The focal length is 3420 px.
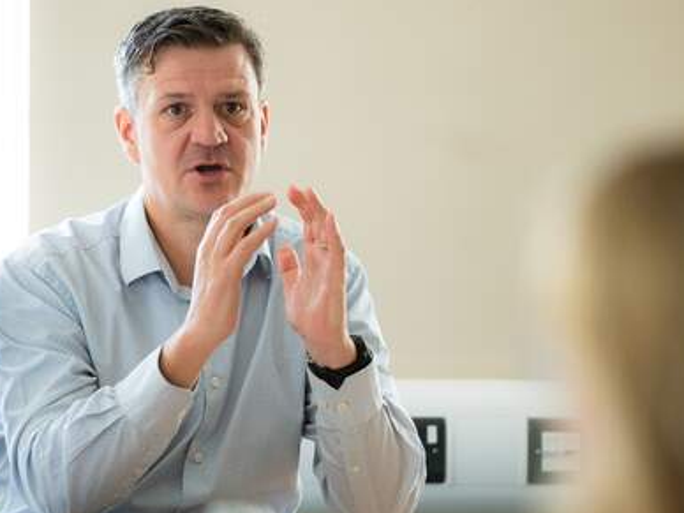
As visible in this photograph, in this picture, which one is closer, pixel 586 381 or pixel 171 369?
pixel 586 381

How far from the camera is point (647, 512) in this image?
218 centimetres

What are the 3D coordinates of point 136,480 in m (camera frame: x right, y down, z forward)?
(-0.32, 0.35, 5.39)

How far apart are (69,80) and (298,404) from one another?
64.9 inches

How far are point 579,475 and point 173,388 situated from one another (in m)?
3.04

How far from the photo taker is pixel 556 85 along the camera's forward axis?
24.4 feet

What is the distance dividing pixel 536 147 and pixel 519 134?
0.15 ft

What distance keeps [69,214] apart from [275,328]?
4.83 feet

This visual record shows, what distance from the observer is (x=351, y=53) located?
24.1 ft

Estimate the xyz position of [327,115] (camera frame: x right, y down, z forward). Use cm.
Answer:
(-3, -30, 733)

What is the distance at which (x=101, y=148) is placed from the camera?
7261mm

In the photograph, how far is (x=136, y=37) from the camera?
20.1ft

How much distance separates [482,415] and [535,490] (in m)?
0.20

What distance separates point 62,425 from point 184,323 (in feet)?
0.95

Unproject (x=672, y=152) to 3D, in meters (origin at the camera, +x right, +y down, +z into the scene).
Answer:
(0.22, -0.07, 2.28)

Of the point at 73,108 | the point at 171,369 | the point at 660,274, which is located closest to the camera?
the point at 660,274

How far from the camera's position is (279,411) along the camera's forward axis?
574 centimetres

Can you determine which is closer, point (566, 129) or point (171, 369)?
point (171, 369)

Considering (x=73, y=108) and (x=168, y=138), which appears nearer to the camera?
(x=168, y=138)

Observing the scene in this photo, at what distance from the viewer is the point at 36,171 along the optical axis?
7.25 metres

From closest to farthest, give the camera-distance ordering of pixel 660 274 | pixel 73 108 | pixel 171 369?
1. pixel 660 274
2. pixel 171 369
3. pixel 73 108

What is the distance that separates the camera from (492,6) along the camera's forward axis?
741 centimetres

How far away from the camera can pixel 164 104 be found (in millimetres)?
5943
